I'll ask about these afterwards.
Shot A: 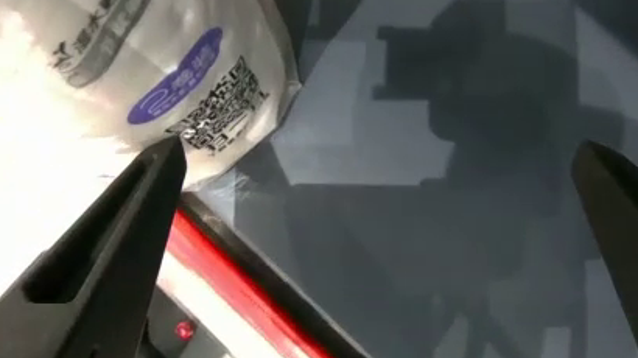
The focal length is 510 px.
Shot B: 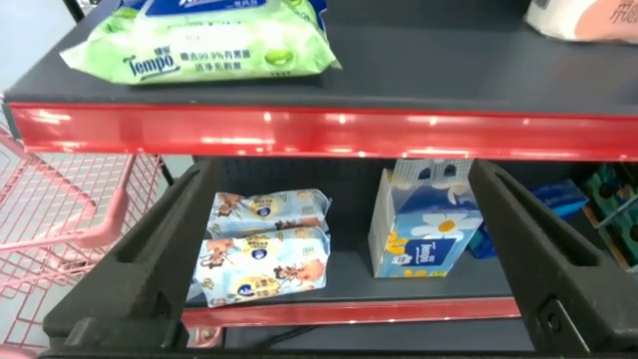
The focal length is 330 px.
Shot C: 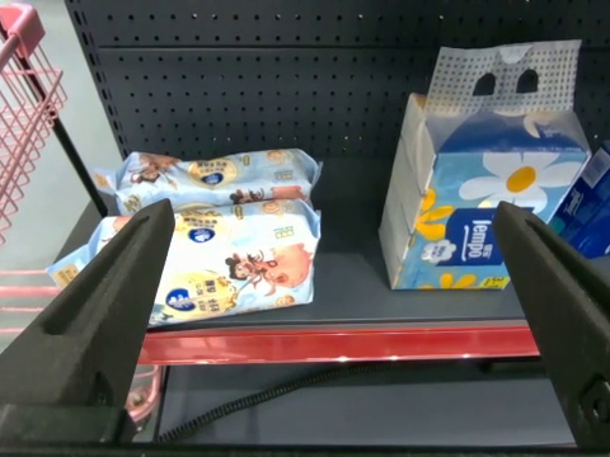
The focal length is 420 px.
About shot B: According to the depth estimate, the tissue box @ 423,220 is 47.7 cm from the camera.
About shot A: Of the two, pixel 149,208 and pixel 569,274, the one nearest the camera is pixel 149,208.
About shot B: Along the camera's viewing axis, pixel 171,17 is 24.8 cm out.
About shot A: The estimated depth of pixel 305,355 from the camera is 17.2 cm.
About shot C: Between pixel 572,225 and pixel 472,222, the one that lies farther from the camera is pixel 572,225.
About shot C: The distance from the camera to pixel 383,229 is 51.7 cm.
